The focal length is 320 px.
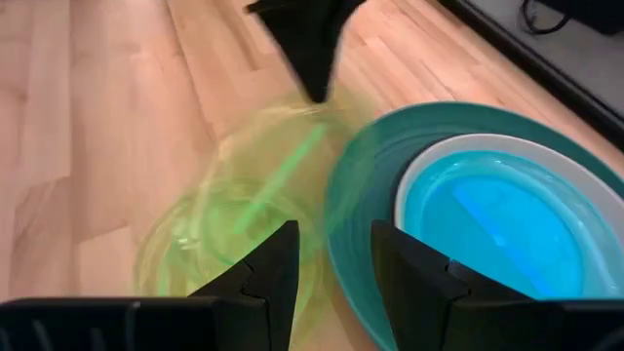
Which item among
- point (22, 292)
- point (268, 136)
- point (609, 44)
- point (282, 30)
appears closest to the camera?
point (282, 30)

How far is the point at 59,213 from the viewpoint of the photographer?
0.282 meters

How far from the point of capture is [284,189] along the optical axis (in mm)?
299

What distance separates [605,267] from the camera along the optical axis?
245 millimetres

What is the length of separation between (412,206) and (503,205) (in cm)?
8.8

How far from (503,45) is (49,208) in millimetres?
552

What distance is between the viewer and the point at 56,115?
0.349 meters

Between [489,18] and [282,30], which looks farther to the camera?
[489,18]

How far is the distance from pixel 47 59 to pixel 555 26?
2.390 m

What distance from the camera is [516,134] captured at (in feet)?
0.983

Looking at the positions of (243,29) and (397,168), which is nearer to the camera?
(397,168)

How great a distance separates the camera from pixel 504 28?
42.2cm

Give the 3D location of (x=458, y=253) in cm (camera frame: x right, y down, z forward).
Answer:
(12.2, 6.3, 25.7)

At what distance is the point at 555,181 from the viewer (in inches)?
10.90

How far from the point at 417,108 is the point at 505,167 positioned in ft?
0.315

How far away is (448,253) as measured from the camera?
10.11 inches

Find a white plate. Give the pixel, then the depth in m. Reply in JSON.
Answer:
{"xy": [414, 171], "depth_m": 0.269}

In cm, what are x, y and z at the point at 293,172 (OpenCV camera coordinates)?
(-1.5, -0.5, 31.1)
